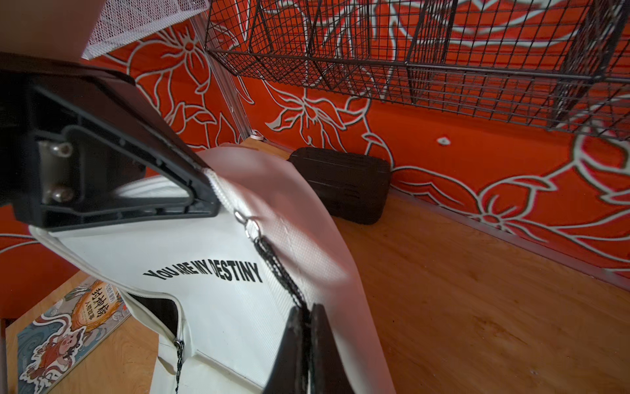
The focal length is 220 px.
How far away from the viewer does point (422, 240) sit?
421mm

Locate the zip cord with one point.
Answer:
(276, 269)

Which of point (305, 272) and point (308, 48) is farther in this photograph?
point (308, 48)

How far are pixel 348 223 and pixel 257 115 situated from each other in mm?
467

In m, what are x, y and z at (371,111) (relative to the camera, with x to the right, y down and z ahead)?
(0.130, -0.150, 0.450)

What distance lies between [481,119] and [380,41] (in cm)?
19.4

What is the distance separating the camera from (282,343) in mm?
72

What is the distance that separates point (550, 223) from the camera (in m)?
0.362

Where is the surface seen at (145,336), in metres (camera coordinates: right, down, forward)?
(-0.296, 0.250, 0.403)

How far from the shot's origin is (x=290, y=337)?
0.073m

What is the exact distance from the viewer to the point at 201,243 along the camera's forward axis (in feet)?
0.474

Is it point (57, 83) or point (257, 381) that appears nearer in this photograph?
point (57, 83)

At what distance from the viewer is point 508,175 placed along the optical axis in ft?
1.181

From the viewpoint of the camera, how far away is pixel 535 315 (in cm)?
31.8

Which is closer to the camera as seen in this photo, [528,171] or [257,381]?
[257,381]

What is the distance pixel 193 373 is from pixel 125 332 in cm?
27.6

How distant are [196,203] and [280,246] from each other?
0.049m

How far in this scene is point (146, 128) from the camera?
10.9 cm
